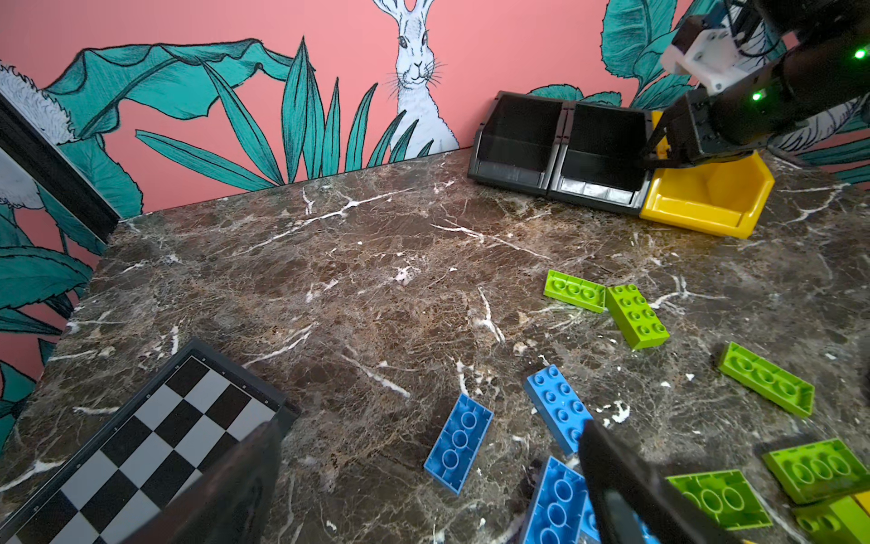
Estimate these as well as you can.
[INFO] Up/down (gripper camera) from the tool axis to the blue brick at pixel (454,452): down
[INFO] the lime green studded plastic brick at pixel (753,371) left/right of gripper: right
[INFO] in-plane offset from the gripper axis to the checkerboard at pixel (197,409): left by 0.19 m; down by 0.13 m
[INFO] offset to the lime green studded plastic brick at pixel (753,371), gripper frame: right by 0.32 m; down by 0.13 m; forward by 0.15 m
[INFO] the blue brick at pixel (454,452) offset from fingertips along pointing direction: 0.09 m
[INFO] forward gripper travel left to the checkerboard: 0.12 m
